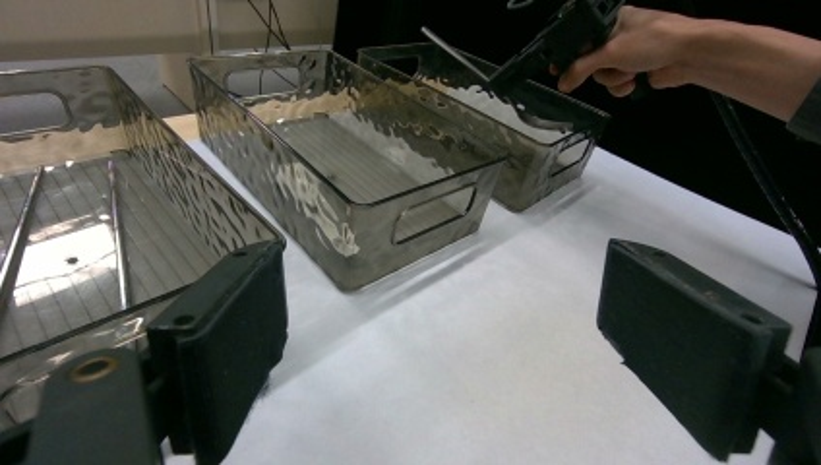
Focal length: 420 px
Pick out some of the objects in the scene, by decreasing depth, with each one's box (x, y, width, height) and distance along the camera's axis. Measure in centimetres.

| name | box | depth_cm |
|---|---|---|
| gray transparent plastic bin | [190, 50, 315, 241] | 41.1 |
| gray transparent plastic bin | [356, 43, 254, 168] | 37.9 |
| gray transparent plastic bin | [0, 66, 285, 364] | 30.6 |
| metal rod | [0, 167, 45, 143] | 25.6 |
| metal rod | [108, 161, 24, 149] | 25.6 |

